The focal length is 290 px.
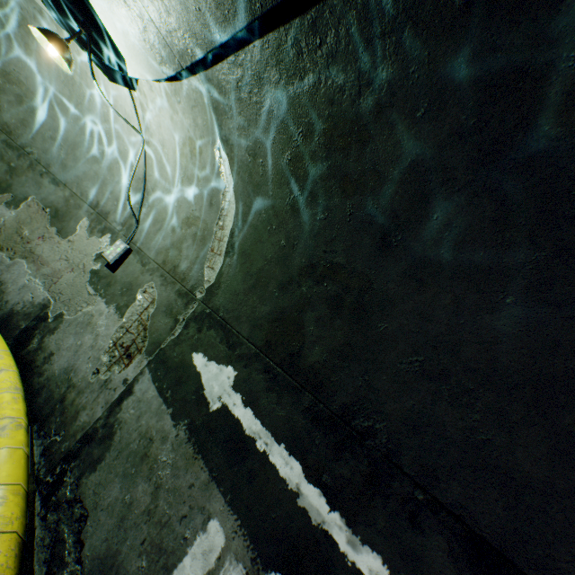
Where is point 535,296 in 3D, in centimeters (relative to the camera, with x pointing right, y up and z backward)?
(107, -4, -124)

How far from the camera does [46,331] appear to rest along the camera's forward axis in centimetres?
455

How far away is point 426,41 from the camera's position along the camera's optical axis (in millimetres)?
1310

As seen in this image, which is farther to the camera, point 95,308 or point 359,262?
point 95,308

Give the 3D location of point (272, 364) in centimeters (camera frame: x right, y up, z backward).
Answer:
(-12, -62, -234)

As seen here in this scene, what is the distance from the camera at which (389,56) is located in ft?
4.77

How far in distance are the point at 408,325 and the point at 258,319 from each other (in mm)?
1380

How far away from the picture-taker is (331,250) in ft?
6.97

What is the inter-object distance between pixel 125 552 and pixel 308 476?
155 centimetres

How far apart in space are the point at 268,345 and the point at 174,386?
1.16 m

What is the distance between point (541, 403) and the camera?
121cm

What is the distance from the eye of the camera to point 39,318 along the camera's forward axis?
4.70 metres

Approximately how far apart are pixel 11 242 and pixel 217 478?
18.9ft

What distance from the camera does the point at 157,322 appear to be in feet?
12.2

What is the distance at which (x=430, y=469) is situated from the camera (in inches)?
56.3

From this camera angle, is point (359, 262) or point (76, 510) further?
point (76, 510)

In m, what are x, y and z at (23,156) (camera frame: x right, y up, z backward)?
(-4.71, 2.34, -5.14)

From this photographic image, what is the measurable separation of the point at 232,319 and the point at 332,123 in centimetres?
193

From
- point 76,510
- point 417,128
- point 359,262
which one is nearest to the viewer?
point 417,128

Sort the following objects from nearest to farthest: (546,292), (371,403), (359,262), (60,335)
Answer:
(546,292), (371,403), (359,262), (60,335)

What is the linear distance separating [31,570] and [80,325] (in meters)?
2.90

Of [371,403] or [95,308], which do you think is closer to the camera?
[371,403]

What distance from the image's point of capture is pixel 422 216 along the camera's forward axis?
1.58 m
